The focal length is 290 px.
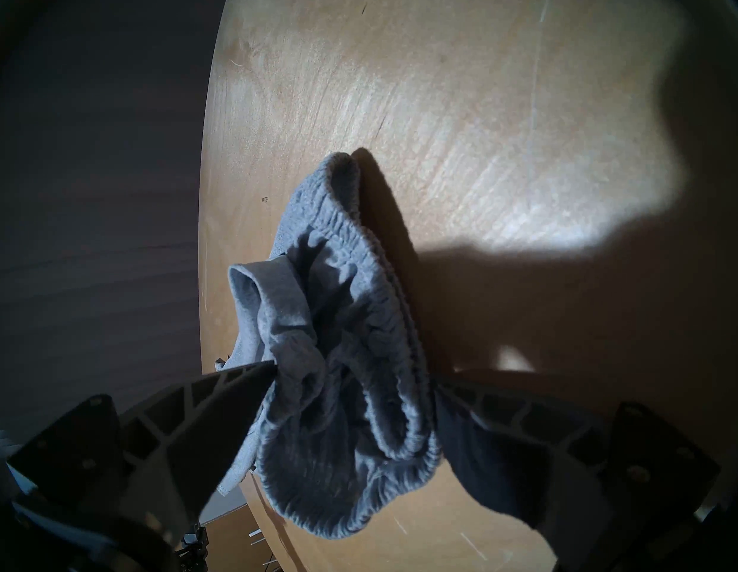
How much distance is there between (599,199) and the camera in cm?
6.1

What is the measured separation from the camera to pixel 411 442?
9.9 centimetres

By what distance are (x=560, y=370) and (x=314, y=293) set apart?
90 millimetres

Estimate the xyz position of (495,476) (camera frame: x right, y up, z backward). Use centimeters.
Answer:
(3.1, -4.6, -6.4)

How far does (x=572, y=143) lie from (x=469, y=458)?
84 millimetres

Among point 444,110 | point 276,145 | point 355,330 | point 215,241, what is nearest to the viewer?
point 444,110

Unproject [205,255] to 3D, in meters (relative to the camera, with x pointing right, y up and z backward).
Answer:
(-0.223, 0.042, -0.378)

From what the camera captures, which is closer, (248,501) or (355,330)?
(355,330)

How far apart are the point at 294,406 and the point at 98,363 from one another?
1.641m

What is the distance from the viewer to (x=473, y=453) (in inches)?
2.75

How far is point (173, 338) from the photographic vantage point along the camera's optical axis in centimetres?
132.7

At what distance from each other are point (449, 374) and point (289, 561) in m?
0.642

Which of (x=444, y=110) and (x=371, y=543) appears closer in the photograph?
(x=444, y=110)

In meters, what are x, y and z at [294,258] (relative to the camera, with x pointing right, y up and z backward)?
(-0.032, 0.012, -0.125)

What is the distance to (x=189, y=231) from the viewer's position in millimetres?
970

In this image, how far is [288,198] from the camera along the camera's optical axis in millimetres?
171

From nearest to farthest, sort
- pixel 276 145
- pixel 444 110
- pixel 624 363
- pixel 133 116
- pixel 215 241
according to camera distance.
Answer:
pixel 624 363, pixel 444 110, pixel 276 145, pixel 215 241, pixel 133 116

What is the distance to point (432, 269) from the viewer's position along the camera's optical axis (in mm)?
102

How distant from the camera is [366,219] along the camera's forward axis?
0.122m

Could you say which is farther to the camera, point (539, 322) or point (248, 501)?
point (248, 501)

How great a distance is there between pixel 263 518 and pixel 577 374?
70.0cm

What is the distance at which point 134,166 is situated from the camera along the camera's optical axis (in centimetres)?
70.0

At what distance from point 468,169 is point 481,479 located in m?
0.087
